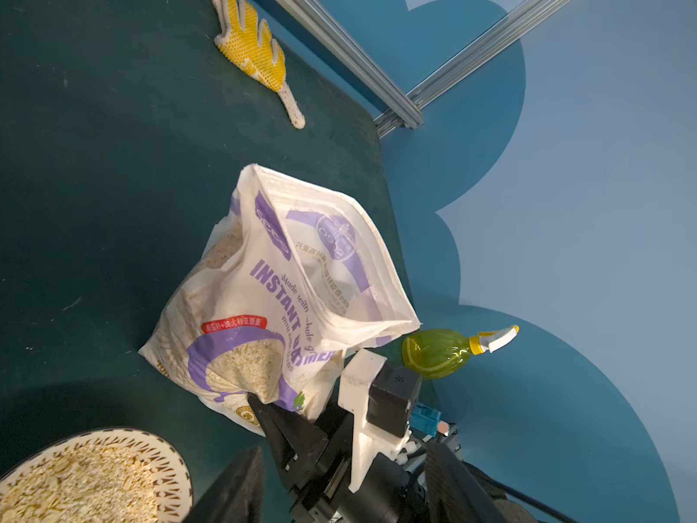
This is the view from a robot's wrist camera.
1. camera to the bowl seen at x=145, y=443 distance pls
The camera sees the bowl seen at x=145, y=443 at a depth of 19.1 cm.
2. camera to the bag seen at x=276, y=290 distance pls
The camera sees the bag seen at x=276, y=290 at a depth of 15.9 cm.
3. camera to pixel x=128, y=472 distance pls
The camera sees pixel x=128, y=472 at a depth of 18.6 cm.
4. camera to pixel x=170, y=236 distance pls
The camera sees pixel x=170, y=236 at a depth of 29.0 cm.
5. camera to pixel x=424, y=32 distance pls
The camera sees pixel x=424, y=32 at a depth of 58.2 cm.
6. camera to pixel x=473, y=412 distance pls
The camera sees pixel x=473, y=412 at a depth of 62.4 cm.
